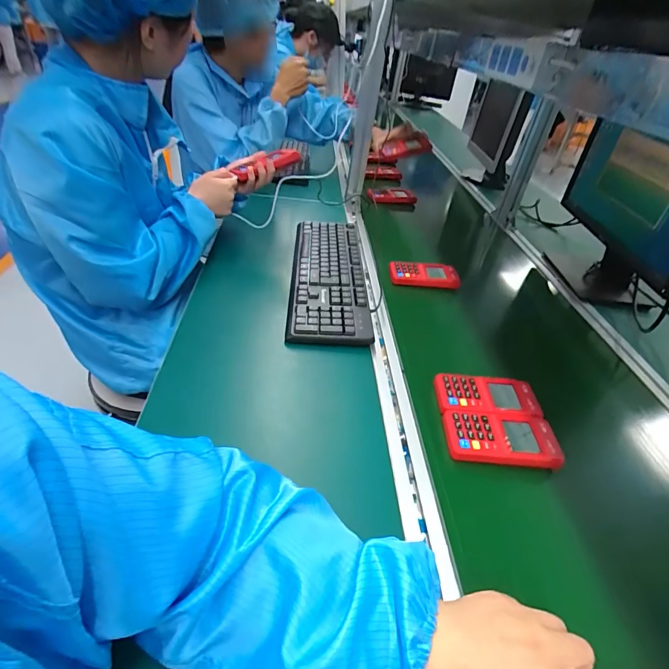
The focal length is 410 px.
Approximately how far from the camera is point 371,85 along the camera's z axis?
0.907 meters

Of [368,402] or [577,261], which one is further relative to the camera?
[577,261]

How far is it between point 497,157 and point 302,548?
147.1cm

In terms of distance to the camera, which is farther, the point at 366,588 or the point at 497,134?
the point at 497,134

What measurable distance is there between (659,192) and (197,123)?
1.180m

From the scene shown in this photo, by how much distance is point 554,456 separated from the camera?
0.491 metres

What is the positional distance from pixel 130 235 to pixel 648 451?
2083 mm

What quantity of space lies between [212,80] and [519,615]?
154.9 centimetres

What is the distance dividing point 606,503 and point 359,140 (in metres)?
1.883

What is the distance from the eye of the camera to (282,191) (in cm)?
113.8

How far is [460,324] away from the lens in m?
1.750

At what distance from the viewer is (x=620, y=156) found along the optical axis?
2.727 feet

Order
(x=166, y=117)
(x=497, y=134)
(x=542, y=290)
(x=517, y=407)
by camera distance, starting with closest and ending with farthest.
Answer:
(x=517, y=407), (x=166, y=117), (x=542, y=290), (x=497, y=134)

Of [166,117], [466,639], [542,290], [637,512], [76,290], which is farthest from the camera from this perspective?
[637,512]

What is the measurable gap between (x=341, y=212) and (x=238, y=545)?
96.4cm

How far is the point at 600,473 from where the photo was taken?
189.3cm

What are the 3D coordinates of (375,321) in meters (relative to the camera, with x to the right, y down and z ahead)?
(0.072, -0.023, 0.718)

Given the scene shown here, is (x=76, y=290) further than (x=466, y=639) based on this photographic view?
Yes

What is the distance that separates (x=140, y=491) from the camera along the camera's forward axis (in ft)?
0.840

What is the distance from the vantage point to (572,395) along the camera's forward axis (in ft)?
3.131

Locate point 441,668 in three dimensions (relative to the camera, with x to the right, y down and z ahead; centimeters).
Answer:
(7.4, 23.2, 28.3)

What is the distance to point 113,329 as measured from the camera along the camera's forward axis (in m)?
0.785

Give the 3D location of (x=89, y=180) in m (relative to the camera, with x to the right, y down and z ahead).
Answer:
(-0.349, -0.219, 0.581)
